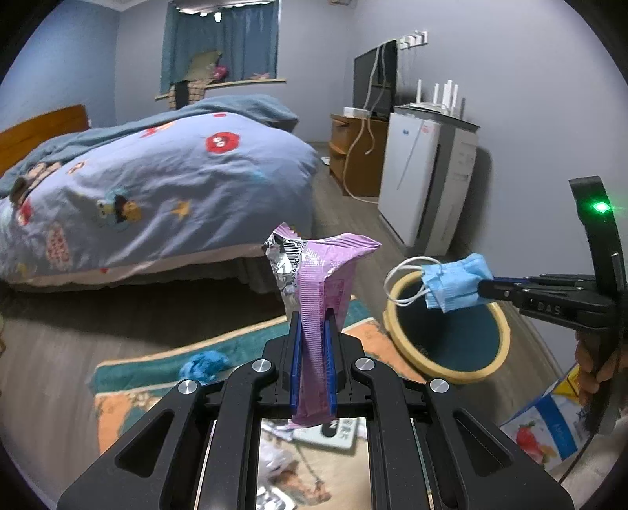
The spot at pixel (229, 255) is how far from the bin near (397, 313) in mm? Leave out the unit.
350
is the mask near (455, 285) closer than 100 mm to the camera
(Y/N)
N
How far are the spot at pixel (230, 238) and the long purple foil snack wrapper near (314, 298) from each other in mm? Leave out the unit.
398
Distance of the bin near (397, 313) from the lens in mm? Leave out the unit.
389
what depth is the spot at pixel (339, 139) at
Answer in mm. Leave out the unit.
1459
